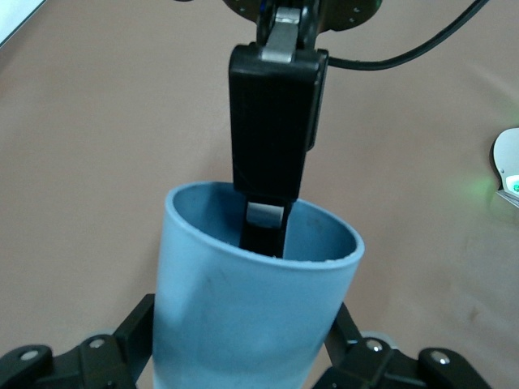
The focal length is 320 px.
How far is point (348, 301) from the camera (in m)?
0.597
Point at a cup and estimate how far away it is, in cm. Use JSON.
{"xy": [244, 319], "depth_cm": 9.7}
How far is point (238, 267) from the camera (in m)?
0.091
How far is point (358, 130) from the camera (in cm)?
65.9
